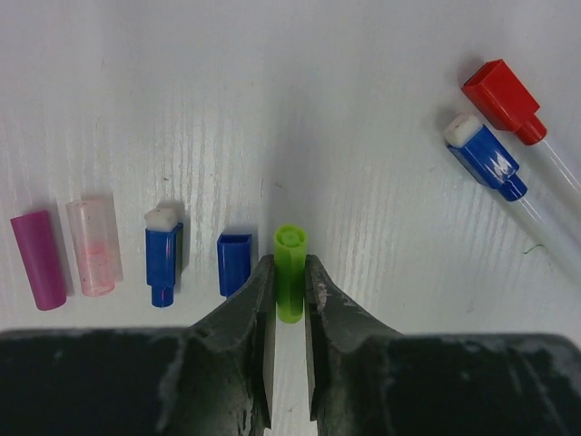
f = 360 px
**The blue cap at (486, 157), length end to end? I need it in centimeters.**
around 4.1 centimeters

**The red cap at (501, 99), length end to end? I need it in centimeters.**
around 3.5 centimeters

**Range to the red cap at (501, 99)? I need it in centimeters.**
around 12.6 centimeters

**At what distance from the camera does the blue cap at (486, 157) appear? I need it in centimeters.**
around 13.2 centimeters

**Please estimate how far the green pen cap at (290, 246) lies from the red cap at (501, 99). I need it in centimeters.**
around 9.2 centimeters

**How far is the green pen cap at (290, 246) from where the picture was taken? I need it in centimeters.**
around 12.7 centimeters

